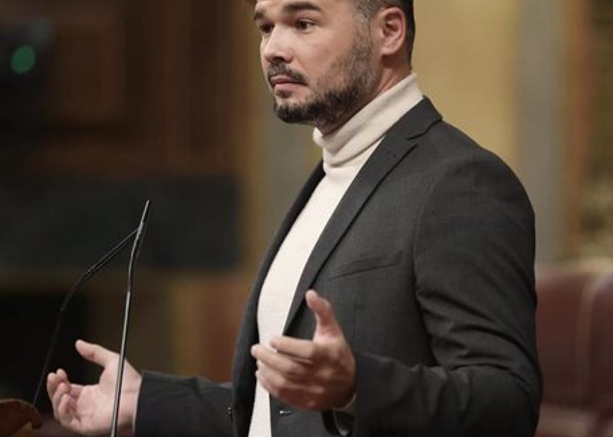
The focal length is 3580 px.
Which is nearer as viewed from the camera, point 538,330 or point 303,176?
point 538,330

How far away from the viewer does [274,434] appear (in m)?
3.75

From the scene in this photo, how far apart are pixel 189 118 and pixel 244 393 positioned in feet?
23.5

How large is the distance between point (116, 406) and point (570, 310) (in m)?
3.61

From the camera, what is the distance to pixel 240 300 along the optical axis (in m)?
10.1

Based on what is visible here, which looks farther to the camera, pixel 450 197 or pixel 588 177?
pixel 588 177

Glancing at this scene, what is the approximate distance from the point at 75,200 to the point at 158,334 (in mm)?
497

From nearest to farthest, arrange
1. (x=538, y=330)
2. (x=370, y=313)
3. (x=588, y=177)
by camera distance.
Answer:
(x=370, y=313) → (x=538, y=330) → (x=588, y=177)

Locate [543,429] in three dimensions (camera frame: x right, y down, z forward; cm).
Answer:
(47, 42, 712)

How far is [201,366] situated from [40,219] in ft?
3.13

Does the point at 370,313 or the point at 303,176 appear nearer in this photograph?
the point at 370,313

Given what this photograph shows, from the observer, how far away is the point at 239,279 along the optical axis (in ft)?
34.7

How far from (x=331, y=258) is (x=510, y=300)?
27cm

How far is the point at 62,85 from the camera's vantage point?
35.4ft

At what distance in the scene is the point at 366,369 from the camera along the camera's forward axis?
3219mm

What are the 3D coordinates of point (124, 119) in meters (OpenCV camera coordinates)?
(-0.56, -0.30, 10.93)

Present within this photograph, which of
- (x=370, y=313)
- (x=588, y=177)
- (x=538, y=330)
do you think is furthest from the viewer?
(x=588, y=177)

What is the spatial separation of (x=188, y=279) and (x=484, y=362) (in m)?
7.30

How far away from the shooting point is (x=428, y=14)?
10.8 meters

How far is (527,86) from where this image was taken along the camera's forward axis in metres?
10.6

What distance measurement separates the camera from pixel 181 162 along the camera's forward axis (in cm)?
1099

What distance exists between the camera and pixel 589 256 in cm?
946

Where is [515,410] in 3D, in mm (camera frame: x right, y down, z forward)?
(198, 182, 3389)
